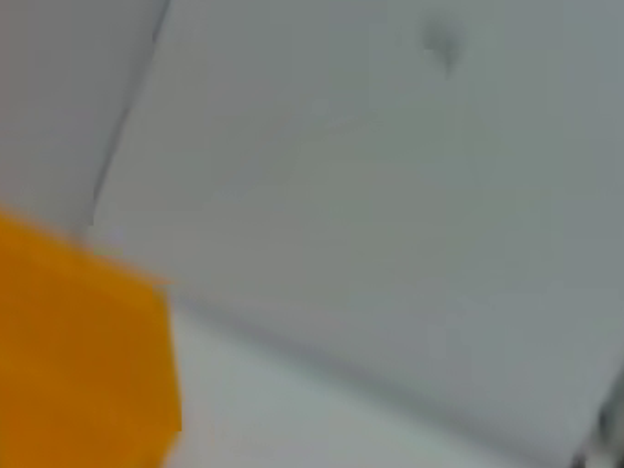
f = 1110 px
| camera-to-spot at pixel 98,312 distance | 19.1 in |
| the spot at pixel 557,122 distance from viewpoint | 29.6 in |
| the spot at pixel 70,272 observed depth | 19.2 in |
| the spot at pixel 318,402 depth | 28.5 in |
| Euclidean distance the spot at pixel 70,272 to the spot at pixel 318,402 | 10.9 in |
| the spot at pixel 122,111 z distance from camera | 32.4 in |
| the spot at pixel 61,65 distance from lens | 31.2 in |
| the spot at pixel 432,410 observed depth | 31.4 in |
